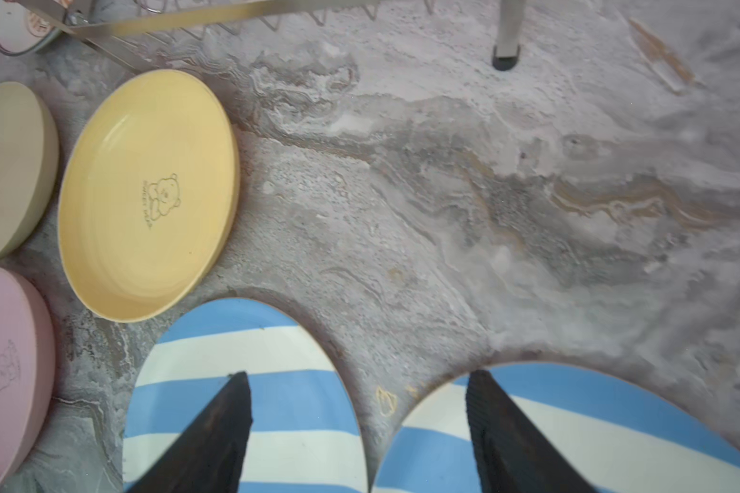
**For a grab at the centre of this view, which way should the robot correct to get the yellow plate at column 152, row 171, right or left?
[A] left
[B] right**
[A]

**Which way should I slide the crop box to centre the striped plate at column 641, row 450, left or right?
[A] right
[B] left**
[A]

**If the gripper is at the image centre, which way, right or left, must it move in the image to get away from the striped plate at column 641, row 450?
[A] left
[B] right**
[A]

